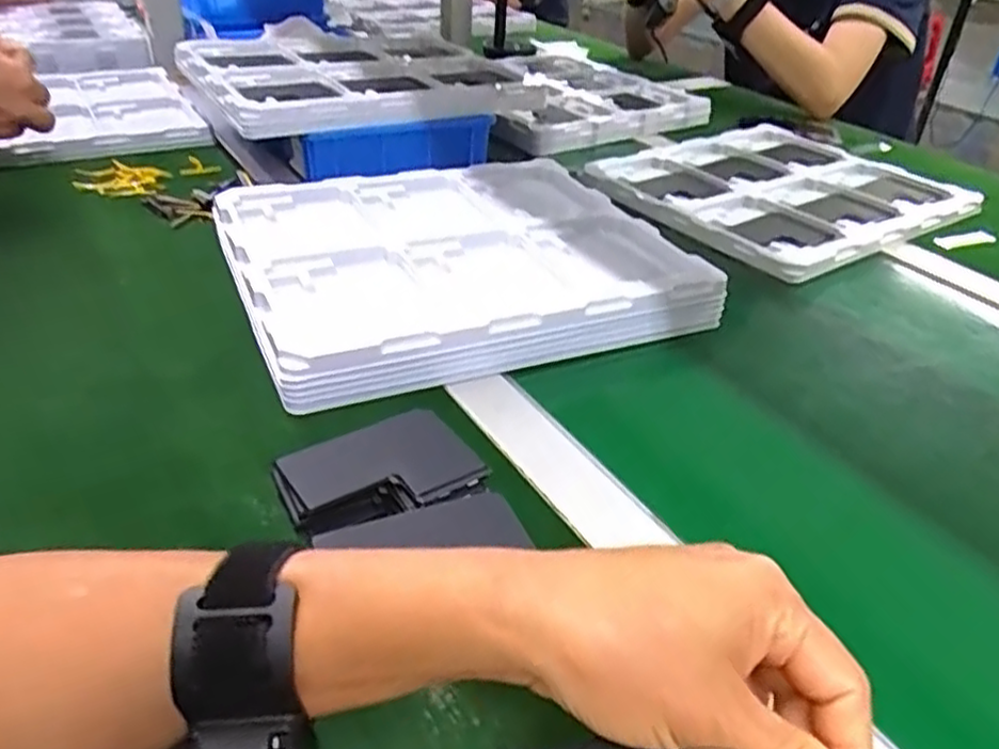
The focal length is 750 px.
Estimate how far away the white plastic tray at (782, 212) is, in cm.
76.6
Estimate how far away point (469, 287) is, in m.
0.567
